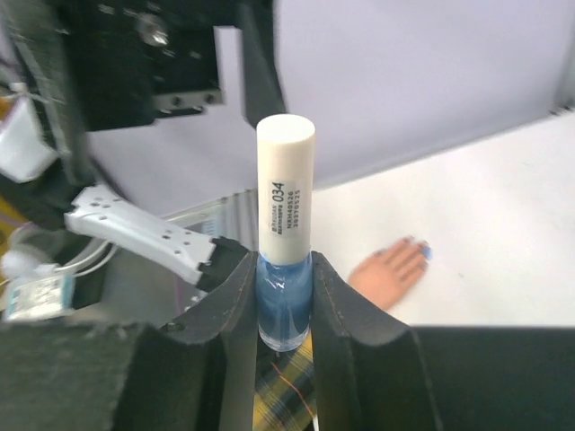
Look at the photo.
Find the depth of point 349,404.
6.5 cm
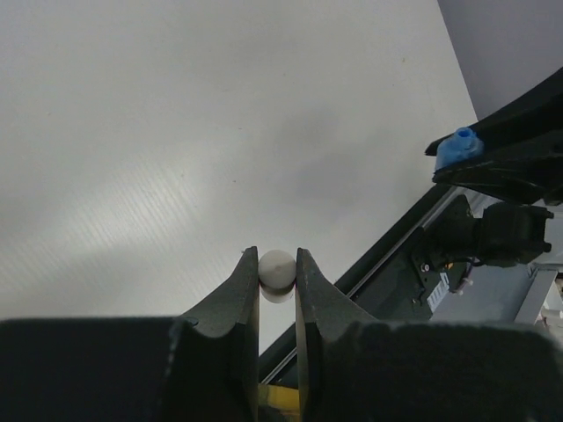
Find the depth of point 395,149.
53.3 cm
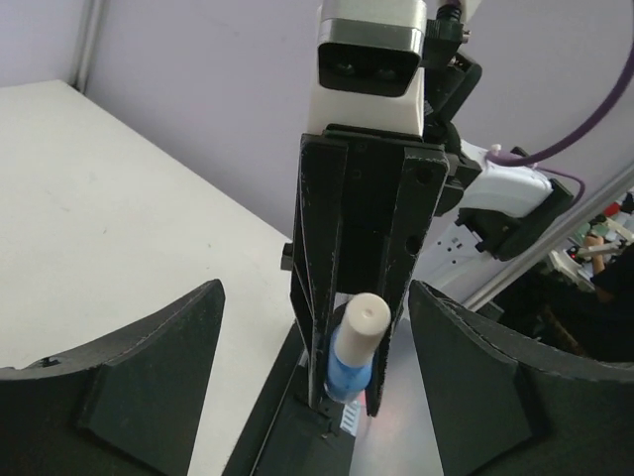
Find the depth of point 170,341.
9.9 cm
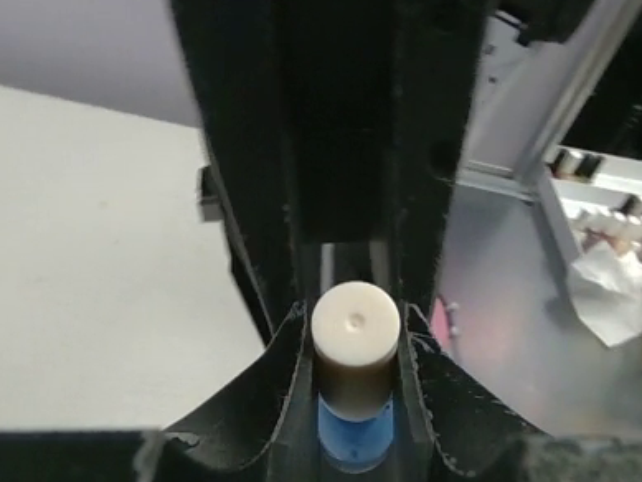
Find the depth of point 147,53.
83.1 cm
